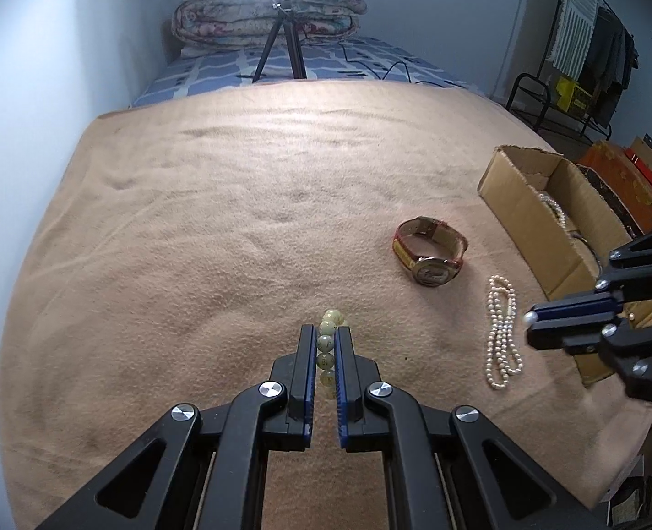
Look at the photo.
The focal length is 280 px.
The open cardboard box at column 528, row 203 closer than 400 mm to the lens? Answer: yes
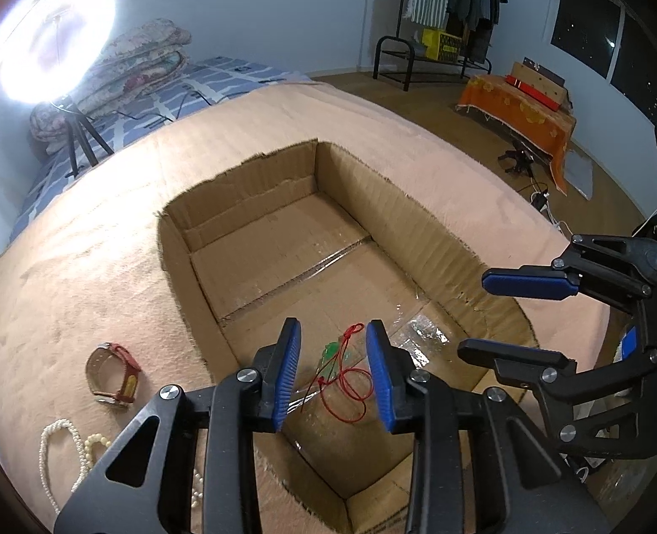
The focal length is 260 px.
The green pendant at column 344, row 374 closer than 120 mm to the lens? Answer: no
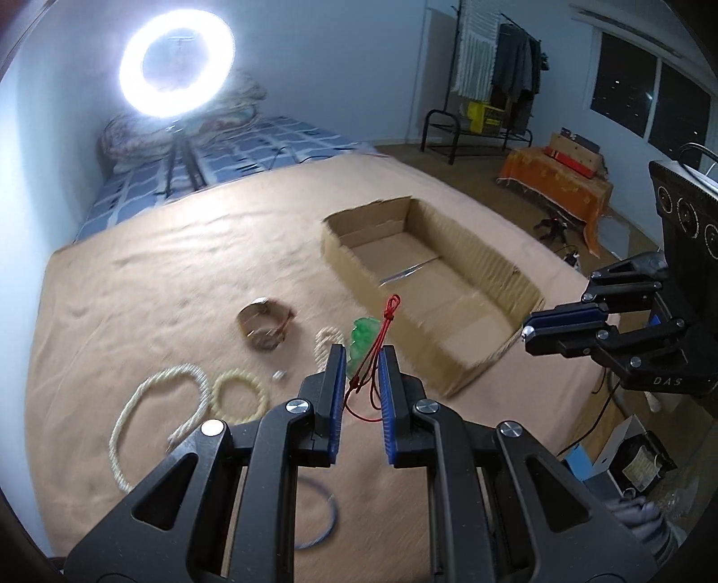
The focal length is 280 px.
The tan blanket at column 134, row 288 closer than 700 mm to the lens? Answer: yes
